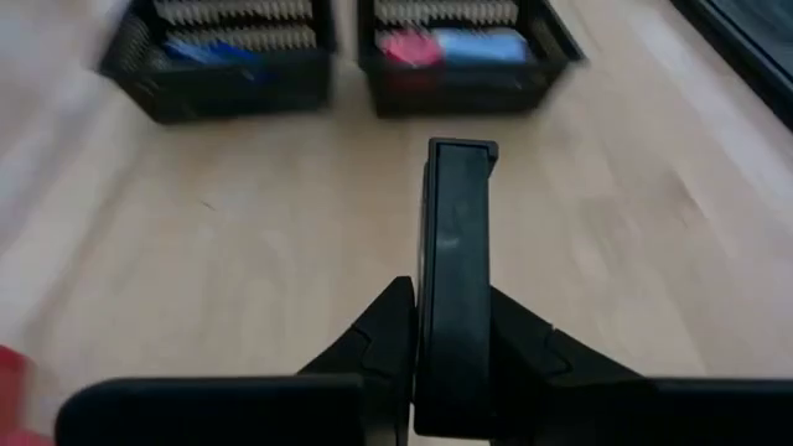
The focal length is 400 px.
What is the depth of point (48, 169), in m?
0.26
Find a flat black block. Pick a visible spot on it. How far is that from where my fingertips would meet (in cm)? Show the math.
Where the fingertips would meet: pixel (437, 293), depth: about 10.9 cm
Flat black block: pixel (456, 248), depth: about 7.8 cm
Forward = object depth - fingertip depth = 7.8 - 10.9 = -3.1 cm
Right of the fingertips: about 0.1 cm
Down from the fingertips: about -1.4 cm
Distance = sqrt(forward^2 + right^2 + down^2) = sqrt((-3.1)^2 + 0.1^2 + (-1.4)^2) = 3.4 cm
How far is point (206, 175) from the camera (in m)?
0.26
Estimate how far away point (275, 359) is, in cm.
18.8
